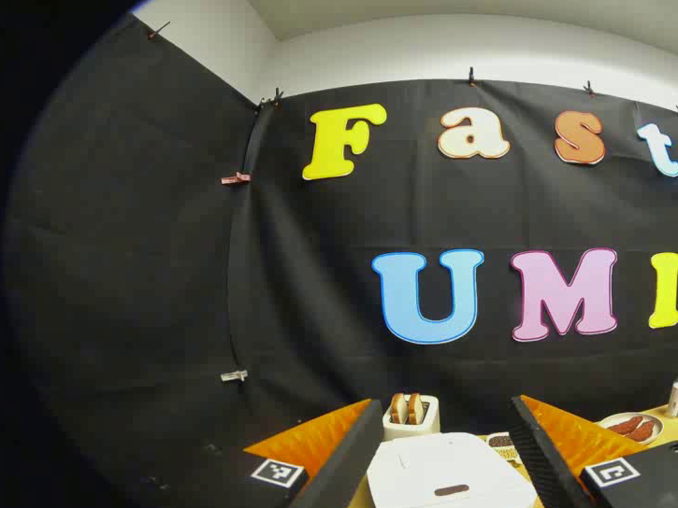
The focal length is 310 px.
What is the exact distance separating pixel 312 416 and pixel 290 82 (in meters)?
1.495

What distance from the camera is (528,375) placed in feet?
2.215

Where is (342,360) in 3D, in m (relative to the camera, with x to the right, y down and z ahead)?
(-0.006, 0.378, 0.893)

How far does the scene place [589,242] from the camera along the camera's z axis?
2.147 ft

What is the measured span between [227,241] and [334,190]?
0.415 meters

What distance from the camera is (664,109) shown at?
1.673ft

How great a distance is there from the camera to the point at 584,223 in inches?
26.24

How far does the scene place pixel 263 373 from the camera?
37.08 inches

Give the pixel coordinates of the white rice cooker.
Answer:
(449, 493)

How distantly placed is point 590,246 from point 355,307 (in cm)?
76.0

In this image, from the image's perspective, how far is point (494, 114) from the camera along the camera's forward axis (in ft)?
2.674

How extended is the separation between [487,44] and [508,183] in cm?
79.5

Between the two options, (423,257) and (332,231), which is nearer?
(423,257)

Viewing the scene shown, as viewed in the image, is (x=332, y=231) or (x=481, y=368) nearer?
(x=481, y=368)

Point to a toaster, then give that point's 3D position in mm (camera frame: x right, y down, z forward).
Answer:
[411,416], at (139, 435, 592)

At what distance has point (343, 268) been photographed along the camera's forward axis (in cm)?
92.2

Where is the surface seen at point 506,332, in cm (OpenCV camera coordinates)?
(46.5, 26.2, 72.5)

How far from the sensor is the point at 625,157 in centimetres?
61.8

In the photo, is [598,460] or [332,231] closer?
[598,460]
